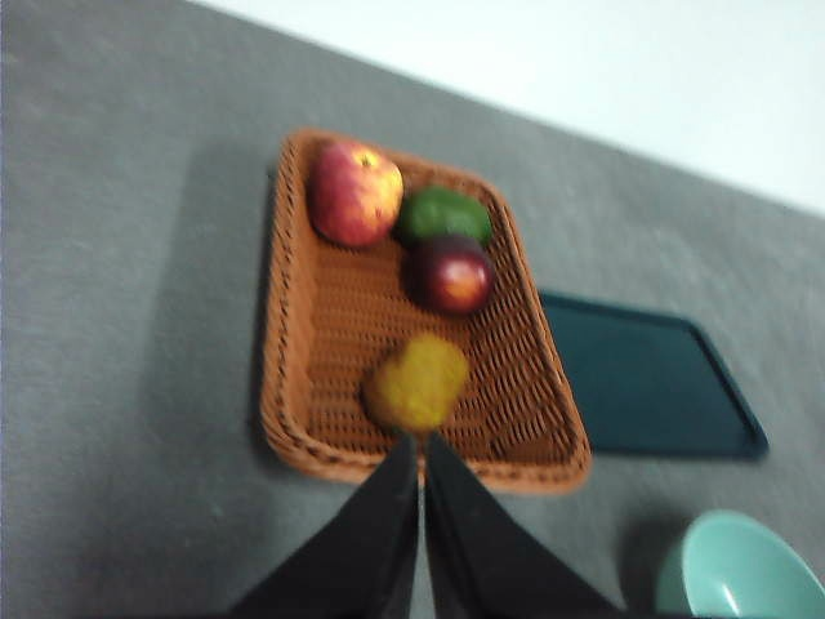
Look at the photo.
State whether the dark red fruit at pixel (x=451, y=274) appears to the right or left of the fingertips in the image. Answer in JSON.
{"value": "right"}
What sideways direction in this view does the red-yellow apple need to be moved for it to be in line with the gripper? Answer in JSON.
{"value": "right"}
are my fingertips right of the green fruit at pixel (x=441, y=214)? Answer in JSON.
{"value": false}
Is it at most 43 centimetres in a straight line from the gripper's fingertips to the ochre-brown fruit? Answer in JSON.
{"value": true}
